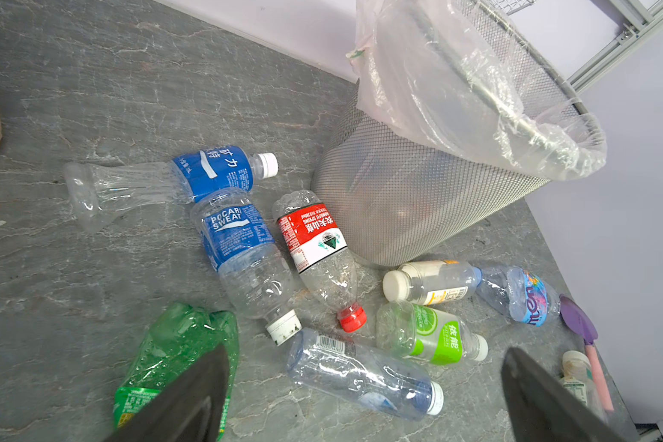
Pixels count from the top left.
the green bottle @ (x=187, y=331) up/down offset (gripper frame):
12 centimetres down
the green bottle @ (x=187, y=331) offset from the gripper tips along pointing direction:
12 centimetres
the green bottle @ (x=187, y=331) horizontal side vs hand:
Left
